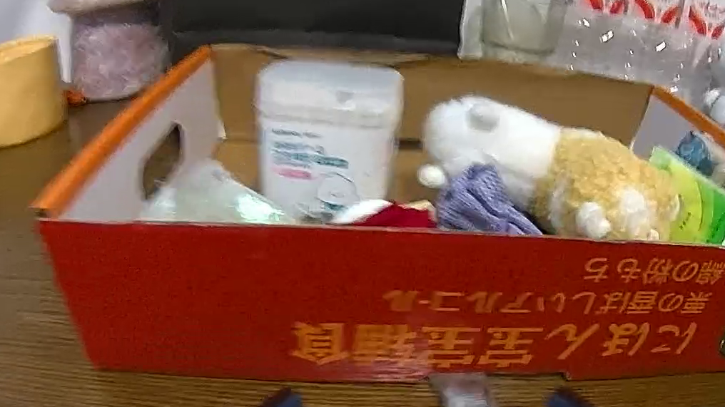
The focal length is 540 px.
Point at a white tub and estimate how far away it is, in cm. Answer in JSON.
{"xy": [325, 138], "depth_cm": 23.4}
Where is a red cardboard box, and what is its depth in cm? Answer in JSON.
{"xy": [357, 302], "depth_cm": 16.8}
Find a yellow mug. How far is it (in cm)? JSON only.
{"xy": [7, 92], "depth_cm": 31.9}
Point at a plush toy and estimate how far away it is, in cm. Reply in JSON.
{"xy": [564, 167], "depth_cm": 23.7}
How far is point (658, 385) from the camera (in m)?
0.21
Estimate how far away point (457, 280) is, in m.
0.17
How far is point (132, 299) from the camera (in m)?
0.16
